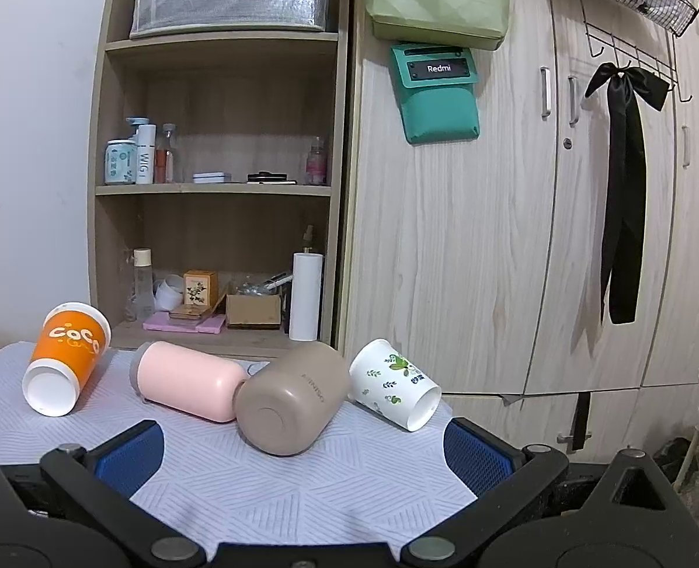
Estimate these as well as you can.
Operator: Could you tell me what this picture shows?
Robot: A gripper reaches toward several cups and bottle-like containers lying on a patterned cloth, with open shelves and pale wood-grain cabinet doors behind them.
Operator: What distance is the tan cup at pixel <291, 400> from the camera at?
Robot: 32.7 cm
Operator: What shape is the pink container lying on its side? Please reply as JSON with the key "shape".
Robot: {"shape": "cylinder"}
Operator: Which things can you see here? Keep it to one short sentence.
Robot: There are paper cups, a pink container, a brown container, a patterned cloth, shelves with bottles, cabinet doors, hanging bags and a black bow.
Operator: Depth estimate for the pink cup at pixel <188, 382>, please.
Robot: 38.0 cm
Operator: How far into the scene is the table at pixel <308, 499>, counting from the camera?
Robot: 29.2 cm
